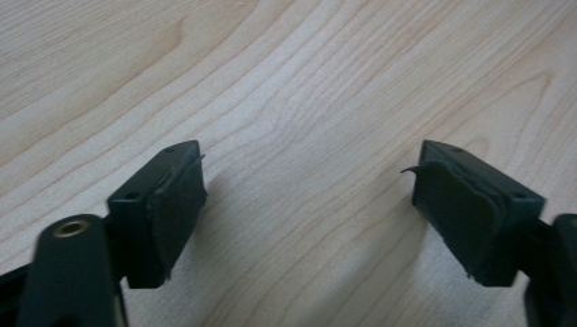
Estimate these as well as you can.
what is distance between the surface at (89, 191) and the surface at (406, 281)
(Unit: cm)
~11.2 cm
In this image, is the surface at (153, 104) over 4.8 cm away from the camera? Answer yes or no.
yes
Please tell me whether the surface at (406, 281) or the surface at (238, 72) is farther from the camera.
the surface at (238, 72)
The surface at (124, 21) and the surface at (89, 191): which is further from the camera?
the surface at (124, 21)
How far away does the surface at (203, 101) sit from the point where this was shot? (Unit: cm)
~12.0 cm
